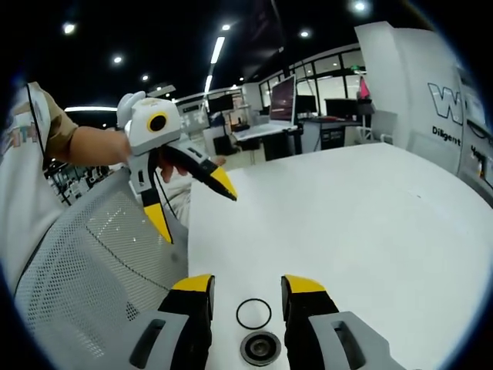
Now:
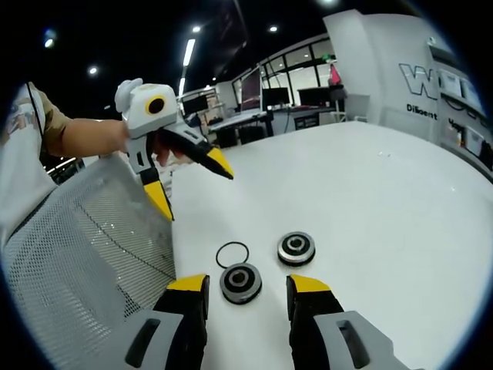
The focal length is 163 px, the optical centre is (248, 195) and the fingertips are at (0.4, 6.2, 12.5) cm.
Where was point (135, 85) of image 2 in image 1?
[137, 99]
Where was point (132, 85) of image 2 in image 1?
[134, 99]
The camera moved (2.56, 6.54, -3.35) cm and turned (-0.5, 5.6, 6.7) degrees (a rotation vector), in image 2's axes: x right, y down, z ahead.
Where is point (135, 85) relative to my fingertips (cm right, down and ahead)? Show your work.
Match in image 1: (137, 99)
Lens distortion: too large to triangulate
Depth ~ 14.4 cm
Right of the camera ~ -15.6 cm
Down from the camera ~ -15.3 cm
Offset = (right, down, depth) - fingertips = (-15.6, -15.3, 14.4) - (0.4, 6.2, 12.5) = (-16.0, -21.5, 1.9) cm
Between the fingers? no
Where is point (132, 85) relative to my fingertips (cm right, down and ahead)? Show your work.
Match in image 1: (134, 99)
Lens distortion: too large to triangulate
Depth ~ 14.0 cm
Right of the camera ~ -15.7 cm
Down from the camera ~ -15.1 cm
Offset = (right, down, depth) - fingertips = (-15.7, -15.1, 14.0) - (0.4, 6.2, 12.5) = (-16.1, -21.3, 1.5) cm
Between the fingers? no
